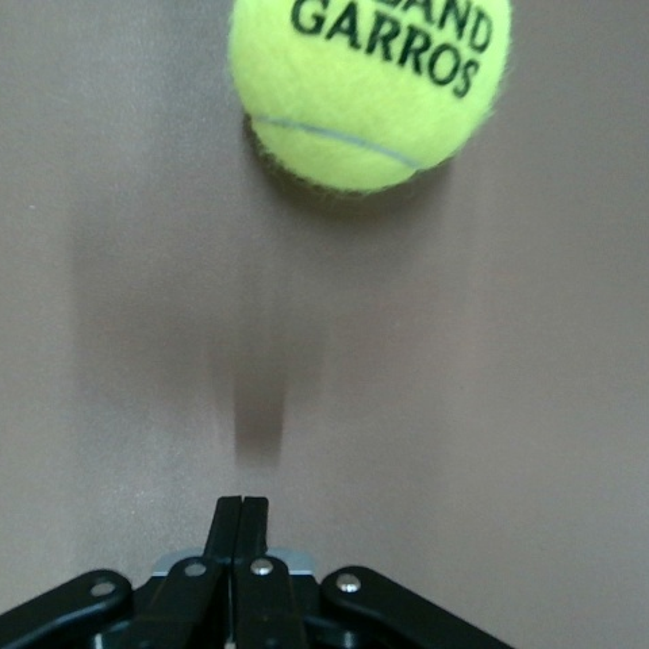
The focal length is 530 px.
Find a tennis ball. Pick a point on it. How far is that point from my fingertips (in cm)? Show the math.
Where the fingertips would meet: at (243, 528), depth ≈ 16.4 cm
Tennis ball: at (363, 93), depth ≈ 11.3 cm
Forward = object depth - fingertip depth = 11.3 - 16.4 = -5.1 cm
Right of the fingertips ≈ 2.9 cm
Down from the fingertips ≈ -11.4 cm
Distance = √(forward² + right² + down²) = √((-5.1)² + 2.9² + (-11.4)²) = 12.8 cm
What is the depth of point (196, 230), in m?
0.17
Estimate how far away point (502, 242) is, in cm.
17.8
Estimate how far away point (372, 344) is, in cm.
18.0
